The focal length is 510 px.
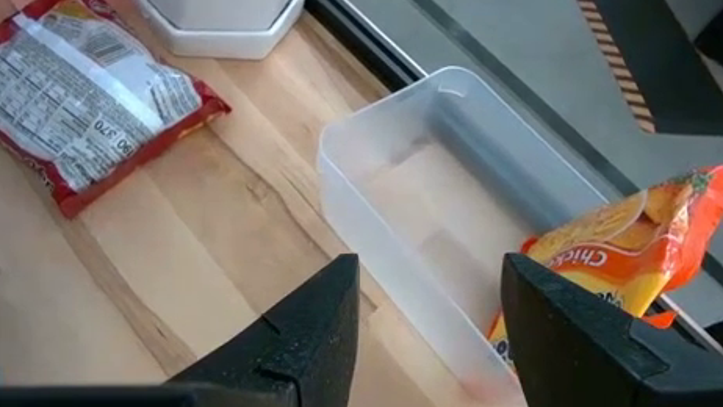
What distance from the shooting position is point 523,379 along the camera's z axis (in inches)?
3.68

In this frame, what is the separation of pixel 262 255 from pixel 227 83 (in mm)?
138

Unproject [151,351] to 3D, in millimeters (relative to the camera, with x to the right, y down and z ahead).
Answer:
(-107, 76, 269)

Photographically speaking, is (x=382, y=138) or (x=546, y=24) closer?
(x=382, y=138)

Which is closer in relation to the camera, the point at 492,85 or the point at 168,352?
the point at 168,352

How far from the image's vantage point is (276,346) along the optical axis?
6.7cm

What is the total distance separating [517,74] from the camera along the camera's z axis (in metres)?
1.741

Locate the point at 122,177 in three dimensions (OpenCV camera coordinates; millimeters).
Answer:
(-141, -15, 311)

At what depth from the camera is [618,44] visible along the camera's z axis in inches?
76.91

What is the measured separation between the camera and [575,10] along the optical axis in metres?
2.022

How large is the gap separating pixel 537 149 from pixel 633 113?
5.551 feet

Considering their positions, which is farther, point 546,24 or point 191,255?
point 546,24

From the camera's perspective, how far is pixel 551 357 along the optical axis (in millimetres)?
80

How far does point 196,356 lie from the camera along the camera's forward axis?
0.272 metres

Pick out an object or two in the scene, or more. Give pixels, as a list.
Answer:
- clear tray [429, 230]

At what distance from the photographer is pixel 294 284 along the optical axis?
302 mm

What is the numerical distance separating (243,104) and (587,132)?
5.081 feet

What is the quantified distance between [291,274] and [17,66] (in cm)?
19.9
